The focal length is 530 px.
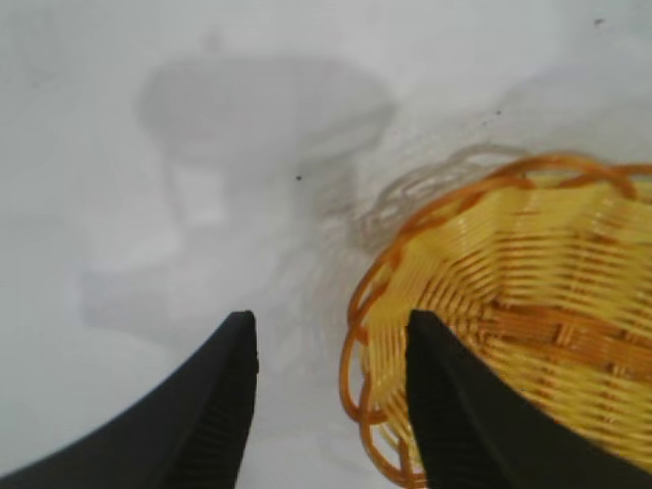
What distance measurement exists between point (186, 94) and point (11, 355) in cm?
11.6

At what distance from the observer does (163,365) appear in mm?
193

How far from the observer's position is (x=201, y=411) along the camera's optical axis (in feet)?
0.257

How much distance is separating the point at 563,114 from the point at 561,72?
13 mm

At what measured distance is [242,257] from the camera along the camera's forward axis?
18.6 cm

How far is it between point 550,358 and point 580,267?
0.032 metres

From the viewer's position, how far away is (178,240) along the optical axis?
186 millimetres

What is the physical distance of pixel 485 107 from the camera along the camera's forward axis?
174 millimetres

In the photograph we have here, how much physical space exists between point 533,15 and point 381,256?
0.298 ft

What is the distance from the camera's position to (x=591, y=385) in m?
0.175

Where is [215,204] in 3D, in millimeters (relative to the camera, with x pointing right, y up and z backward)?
(-41, 9, -183)

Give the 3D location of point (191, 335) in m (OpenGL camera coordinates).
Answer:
(-0.051, -0.038, -0.191)

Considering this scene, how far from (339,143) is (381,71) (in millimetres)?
27

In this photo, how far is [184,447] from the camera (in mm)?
68

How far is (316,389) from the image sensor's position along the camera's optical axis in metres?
0.192

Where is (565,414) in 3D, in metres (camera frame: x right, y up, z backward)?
(0.078, -0.061, -0.176)

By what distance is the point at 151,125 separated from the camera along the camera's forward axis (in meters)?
0.180

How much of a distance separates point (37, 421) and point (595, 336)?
7.91 inches
